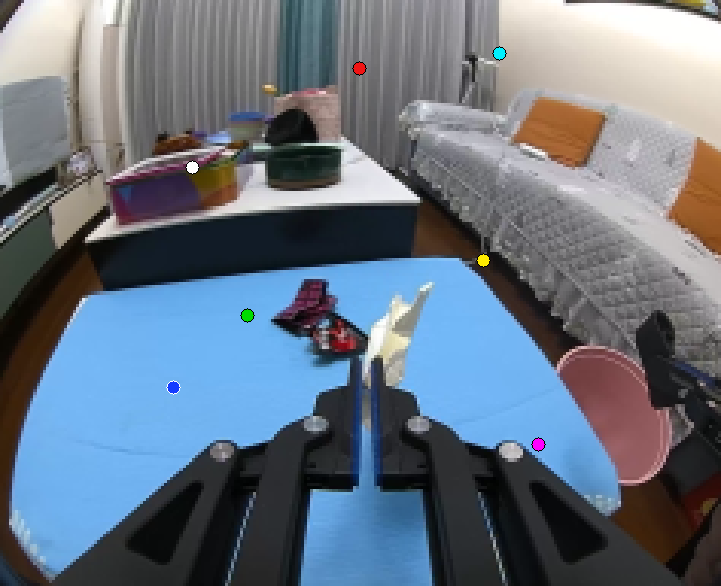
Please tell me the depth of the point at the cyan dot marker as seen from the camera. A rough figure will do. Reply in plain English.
About 165 cm.

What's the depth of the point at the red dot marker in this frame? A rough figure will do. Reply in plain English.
171 cm.

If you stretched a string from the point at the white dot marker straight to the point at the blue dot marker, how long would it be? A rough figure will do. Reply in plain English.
It comes to 31 cm.

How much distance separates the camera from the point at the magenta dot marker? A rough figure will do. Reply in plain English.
It's roughly 23 cm from the lens.

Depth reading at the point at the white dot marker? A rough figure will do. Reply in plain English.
About 37 cm.

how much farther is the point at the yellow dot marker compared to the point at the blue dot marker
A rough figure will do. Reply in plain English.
The point at the yellow dot marker is farther by 87 cm.

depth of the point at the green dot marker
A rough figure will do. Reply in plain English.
Roughly 37 cm from the viewpoint.

